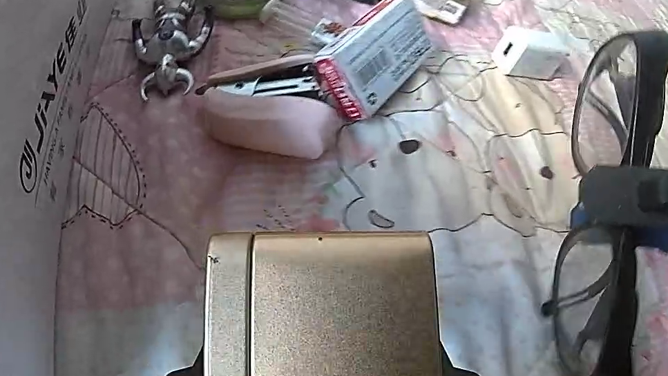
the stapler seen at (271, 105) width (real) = 2.2 inches
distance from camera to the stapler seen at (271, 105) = 6.9 inches
